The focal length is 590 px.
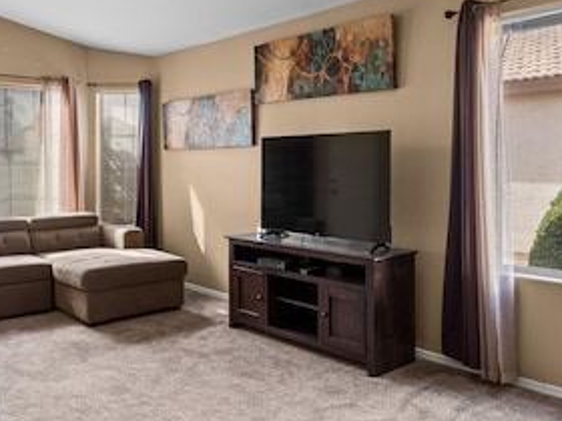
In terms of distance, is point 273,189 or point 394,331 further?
point 273,189

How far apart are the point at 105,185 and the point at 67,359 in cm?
318

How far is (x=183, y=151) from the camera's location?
6154 millimetres

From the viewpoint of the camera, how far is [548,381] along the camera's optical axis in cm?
333

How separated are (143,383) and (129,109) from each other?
396 cm

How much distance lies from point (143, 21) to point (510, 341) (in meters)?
4.06

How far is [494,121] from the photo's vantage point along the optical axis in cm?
336

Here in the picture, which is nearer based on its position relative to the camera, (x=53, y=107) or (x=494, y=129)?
(x=494, y=129)

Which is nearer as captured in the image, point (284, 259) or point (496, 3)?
point (496, 3)

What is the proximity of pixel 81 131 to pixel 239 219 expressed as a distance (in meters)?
2.33

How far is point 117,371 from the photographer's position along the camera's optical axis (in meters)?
3.70

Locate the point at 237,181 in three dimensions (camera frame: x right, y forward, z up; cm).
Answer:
(-39, 546, 28)

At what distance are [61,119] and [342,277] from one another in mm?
3980

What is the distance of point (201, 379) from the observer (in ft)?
11.7

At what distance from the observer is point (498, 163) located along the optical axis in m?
3.36

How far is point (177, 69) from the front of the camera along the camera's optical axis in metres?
6.19

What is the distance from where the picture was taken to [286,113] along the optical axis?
4885 millimetres

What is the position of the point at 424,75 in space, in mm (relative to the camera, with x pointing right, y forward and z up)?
(957, 3835, 905)

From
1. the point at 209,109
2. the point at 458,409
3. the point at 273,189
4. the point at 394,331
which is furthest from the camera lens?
the point at 209,109

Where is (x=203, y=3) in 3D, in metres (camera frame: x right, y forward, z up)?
(-0.62, 4.65, 1.67)

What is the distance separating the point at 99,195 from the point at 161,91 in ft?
4.62

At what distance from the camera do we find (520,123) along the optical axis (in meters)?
3.50

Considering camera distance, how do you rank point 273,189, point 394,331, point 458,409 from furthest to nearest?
point 273,189 → point 394,331 → point 458,409
